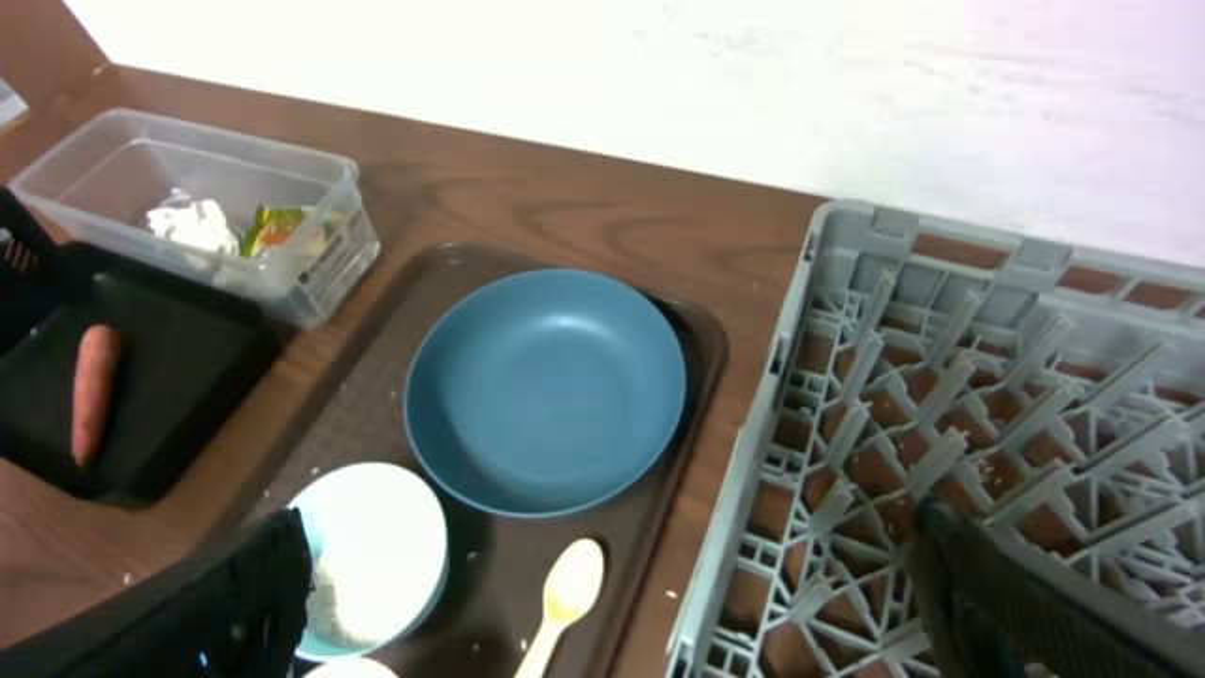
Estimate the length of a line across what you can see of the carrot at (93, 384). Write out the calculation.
Real size: about 12.3 cm
Edges: (80, 466), (103, 326)
Apparent size = sqrt((103 - 80)^2 + (466 - 326)^2) = 142 px
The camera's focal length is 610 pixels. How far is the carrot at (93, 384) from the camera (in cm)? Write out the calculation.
Depth = focal length * real size / apparent size = 610 * 12.3 / 142 = 52.8 cm
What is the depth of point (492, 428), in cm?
46.8
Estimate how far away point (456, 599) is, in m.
0.401
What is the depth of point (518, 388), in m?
0.486
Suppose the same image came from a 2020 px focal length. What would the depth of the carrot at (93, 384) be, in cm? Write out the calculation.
Depth = focal length * real size / apparent size = 2020 * 12.3 / 142 = 175.0 cm
